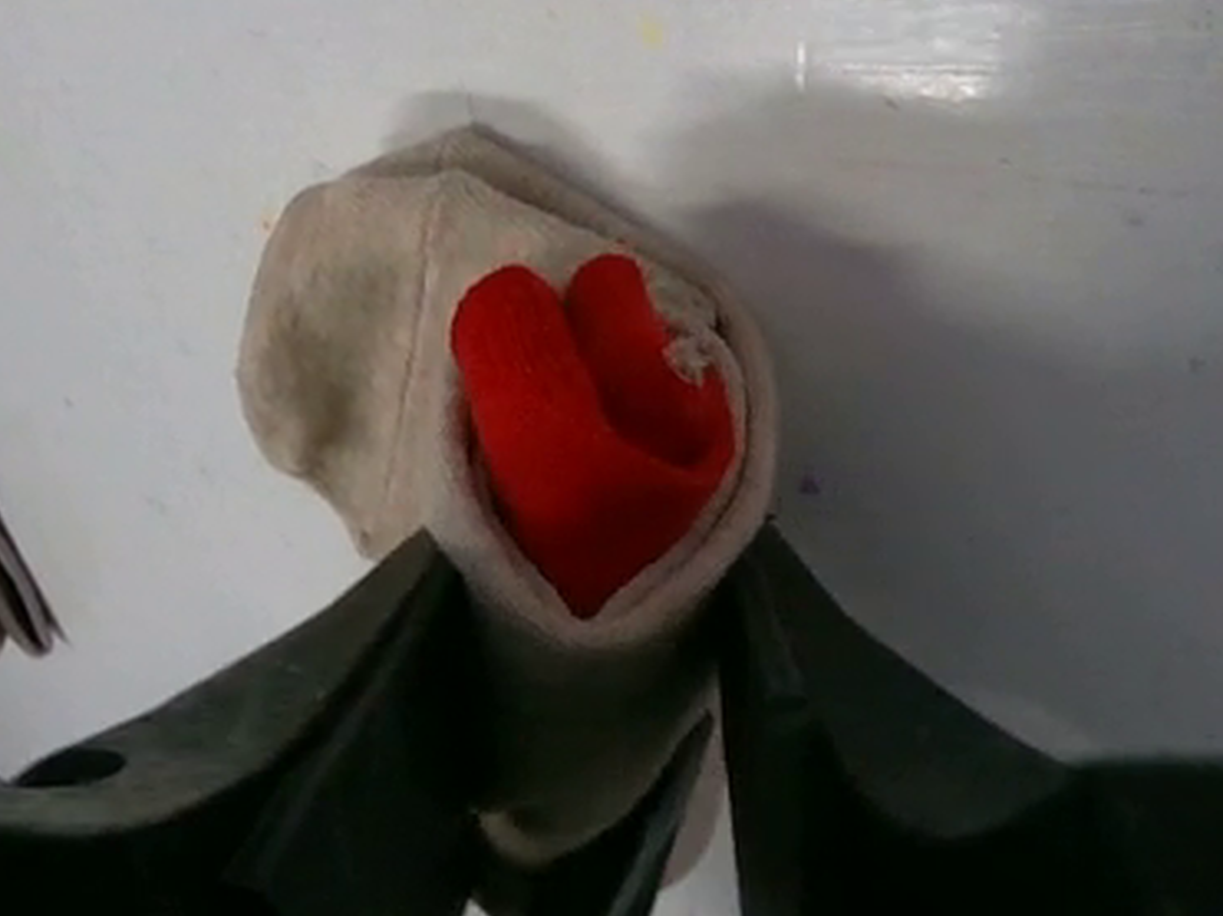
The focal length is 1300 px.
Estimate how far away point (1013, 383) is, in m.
0.122
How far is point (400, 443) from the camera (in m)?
0.170
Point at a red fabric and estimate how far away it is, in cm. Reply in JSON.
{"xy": [604, 446], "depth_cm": 11.3}
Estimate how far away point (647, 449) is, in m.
0.118
